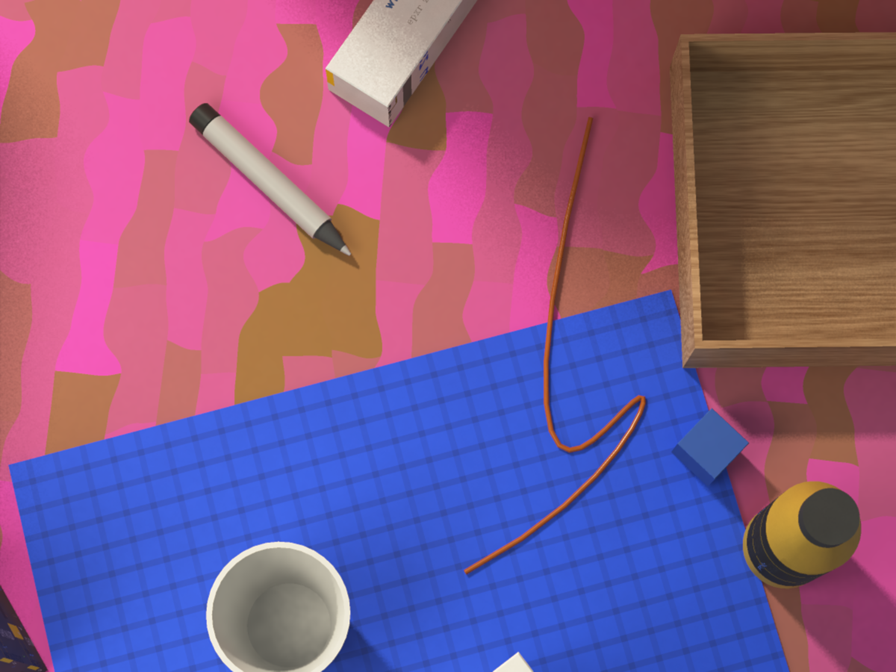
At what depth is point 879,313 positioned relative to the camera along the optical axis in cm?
114.6

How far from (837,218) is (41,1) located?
516mm

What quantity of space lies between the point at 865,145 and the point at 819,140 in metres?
0.028

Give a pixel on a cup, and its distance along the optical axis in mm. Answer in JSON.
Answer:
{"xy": [278, 610], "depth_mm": 1101}

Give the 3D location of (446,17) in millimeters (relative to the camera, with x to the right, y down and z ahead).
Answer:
(-1, -194, 1152)

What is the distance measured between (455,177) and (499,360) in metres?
0.119

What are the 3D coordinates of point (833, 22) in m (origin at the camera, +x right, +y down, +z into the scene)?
(0.244, -0.198, 1.194)

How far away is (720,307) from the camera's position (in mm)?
1146

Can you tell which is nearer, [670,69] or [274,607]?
[274,607]

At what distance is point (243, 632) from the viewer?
1.087 metres

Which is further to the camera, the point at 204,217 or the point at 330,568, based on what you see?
the point at 204,217

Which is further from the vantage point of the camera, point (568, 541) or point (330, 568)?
point (568, 541)

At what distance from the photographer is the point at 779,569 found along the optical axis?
3.455 feet

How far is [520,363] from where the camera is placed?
1.140 m

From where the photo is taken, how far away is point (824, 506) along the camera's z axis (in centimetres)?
98.9

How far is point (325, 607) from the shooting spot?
3.616ft

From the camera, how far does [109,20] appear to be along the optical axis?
1190mm

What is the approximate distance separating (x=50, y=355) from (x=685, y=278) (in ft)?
1.261
